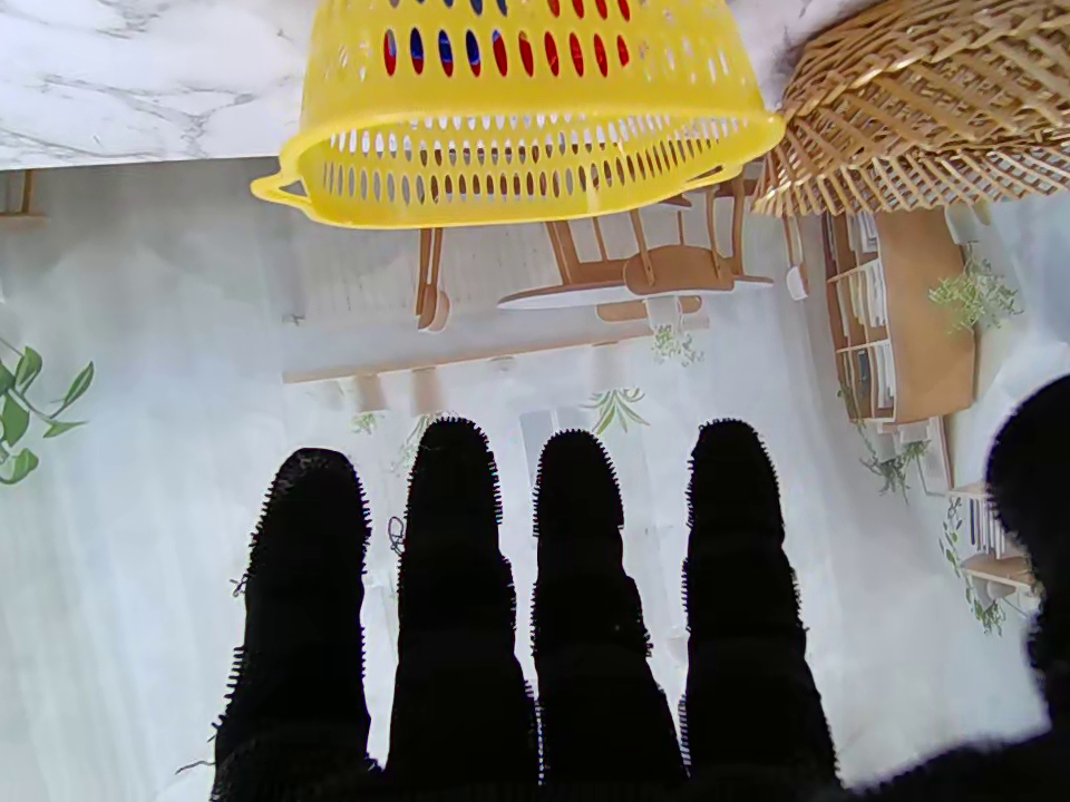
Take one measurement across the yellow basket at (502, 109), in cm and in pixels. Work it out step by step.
Physical size ~ 13.4 cm
Opposite edges: (302, 114), (771, 114)
Size in pixels = 771 - 302 = 469 px
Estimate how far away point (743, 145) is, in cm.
22.4
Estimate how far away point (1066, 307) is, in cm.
111.2
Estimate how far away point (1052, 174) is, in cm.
43.1
